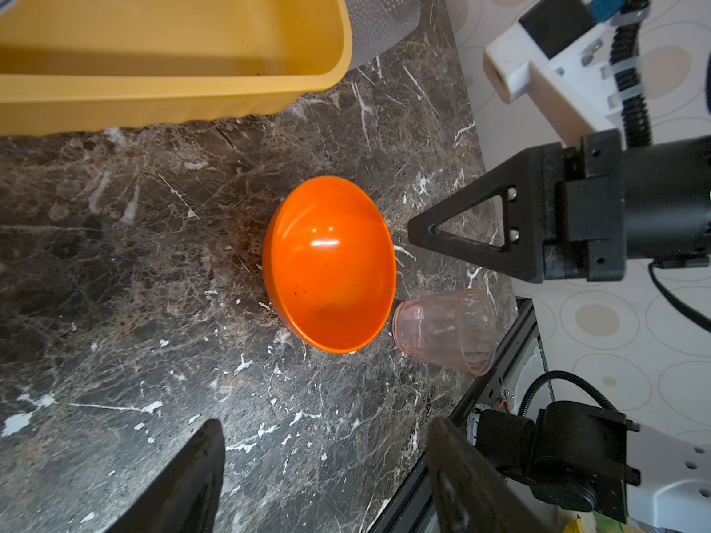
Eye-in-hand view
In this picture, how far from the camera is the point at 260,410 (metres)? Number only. 0.21
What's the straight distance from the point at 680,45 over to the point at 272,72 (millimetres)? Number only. 527
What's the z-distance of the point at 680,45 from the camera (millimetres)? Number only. 427
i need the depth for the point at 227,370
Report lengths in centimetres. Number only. 20
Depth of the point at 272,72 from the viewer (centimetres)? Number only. 24
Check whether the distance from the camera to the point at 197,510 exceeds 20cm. No
